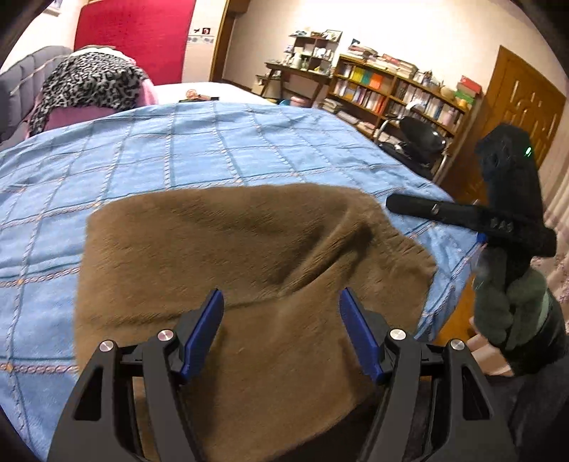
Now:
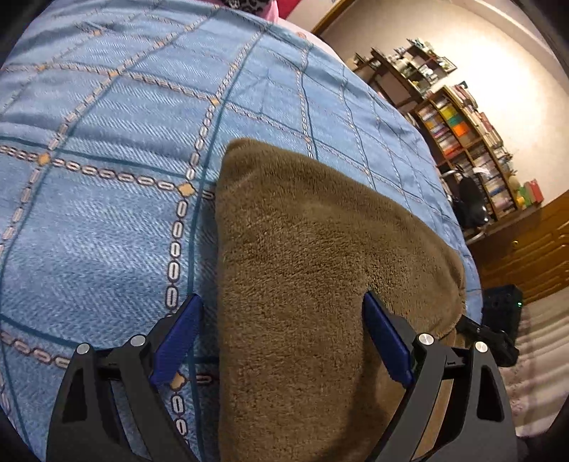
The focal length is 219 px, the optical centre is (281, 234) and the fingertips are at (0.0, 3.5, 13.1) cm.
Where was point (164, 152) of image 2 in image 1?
[72, 253]
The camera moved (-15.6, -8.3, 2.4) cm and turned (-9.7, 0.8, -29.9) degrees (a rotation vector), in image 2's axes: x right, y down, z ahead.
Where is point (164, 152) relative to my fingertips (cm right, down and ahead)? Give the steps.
In image 1: (72, 253)
Lens distortion: too large to triangulate
Depth ≈ 15.4 cm
Right of the camera ≈ -9.7 cm
Down from the camera ≈ -6.8 cm
Offset = (right, down, depth) - fingertips = (-9.7, -6.8, 15.4) - (0.0, 3.5, 13.1) = (-9.7, -10.3, 2.3) cm
Between the fingers? no
